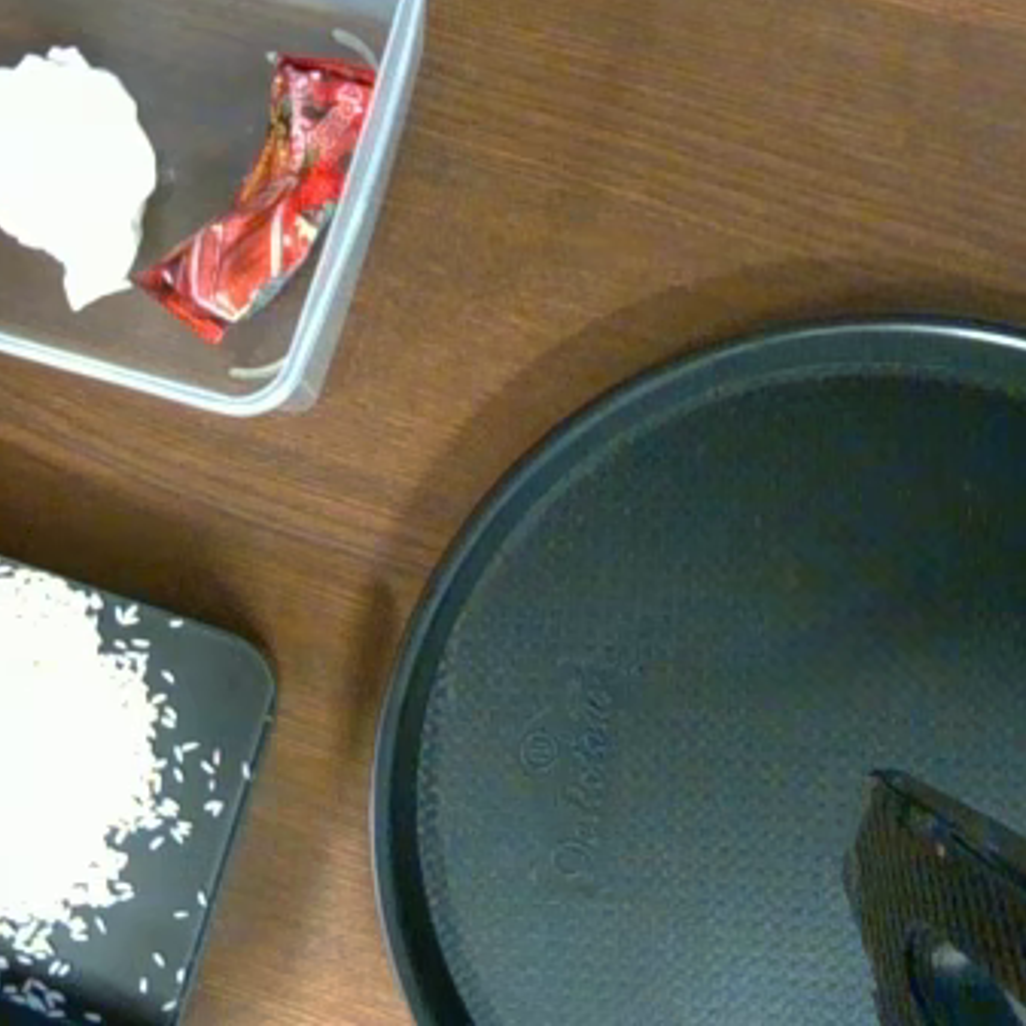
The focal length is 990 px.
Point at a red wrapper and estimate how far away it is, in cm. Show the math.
Position in the image: (229, 266)
Endpoints: (185, 318), (354, 65)
Apparent size = √((354 − 185)² + (318 − 65)²) = 304 px
True size ≈ 11.6 cm
Distance = focal length × true size ÷ apparent size = 990 × 11.6 ÷ 304 = 37.8 cm
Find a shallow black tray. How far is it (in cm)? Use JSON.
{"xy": [893, 543], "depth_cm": 36.7}
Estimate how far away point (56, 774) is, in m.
0.397
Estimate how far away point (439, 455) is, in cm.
39.2
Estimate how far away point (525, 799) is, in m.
0.376
